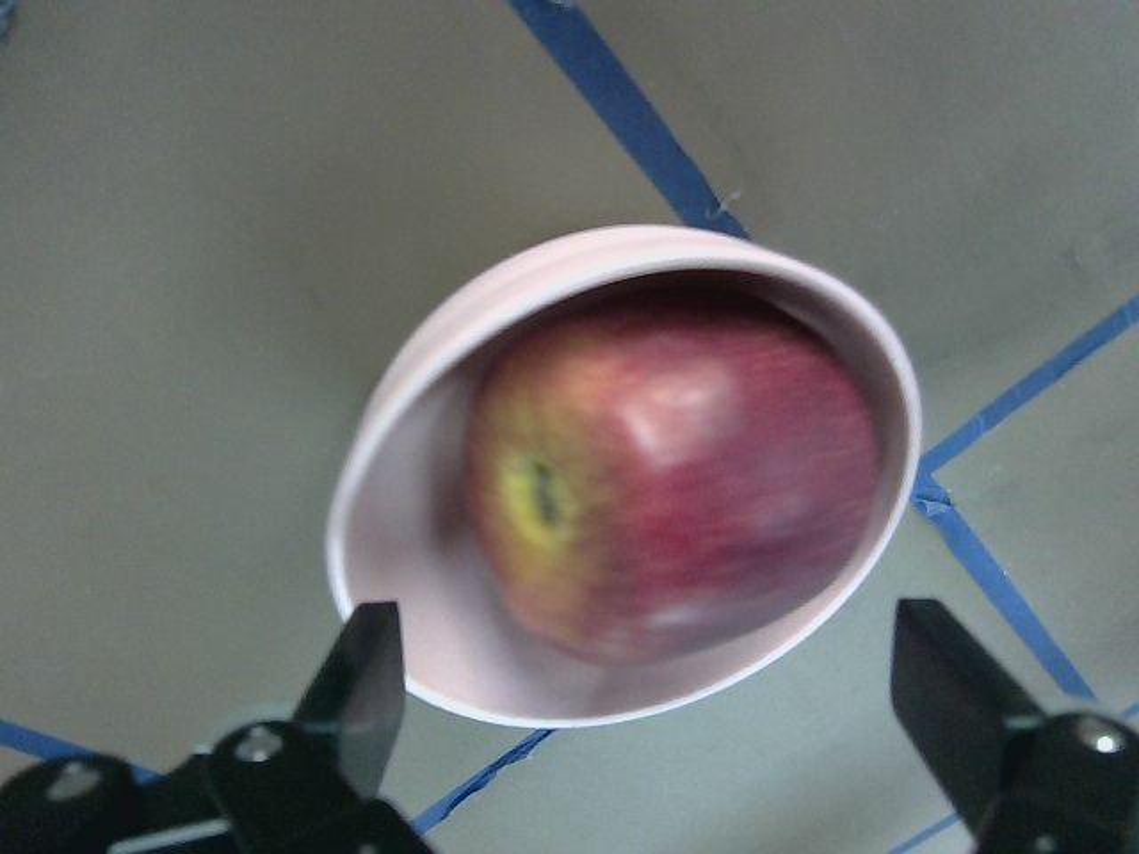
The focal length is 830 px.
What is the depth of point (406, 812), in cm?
30.0
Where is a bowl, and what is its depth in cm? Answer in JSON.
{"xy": [401, 543], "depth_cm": 19.8}
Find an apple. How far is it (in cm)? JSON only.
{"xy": [673, 454], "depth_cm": 14.9}
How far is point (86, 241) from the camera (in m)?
0.165
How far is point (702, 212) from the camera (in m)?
0.192
